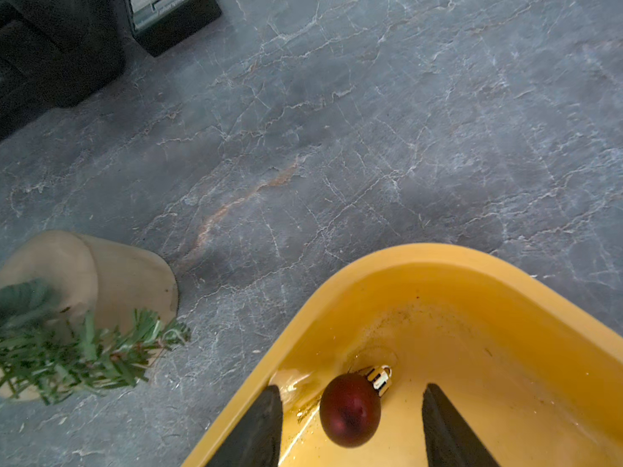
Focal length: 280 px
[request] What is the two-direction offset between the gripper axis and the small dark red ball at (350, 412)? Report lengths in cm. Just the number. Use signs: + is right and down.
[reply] [-0.2, 2.5]
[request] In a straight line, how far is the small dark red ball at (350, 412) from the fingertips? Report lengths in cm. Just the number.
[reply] 3.0
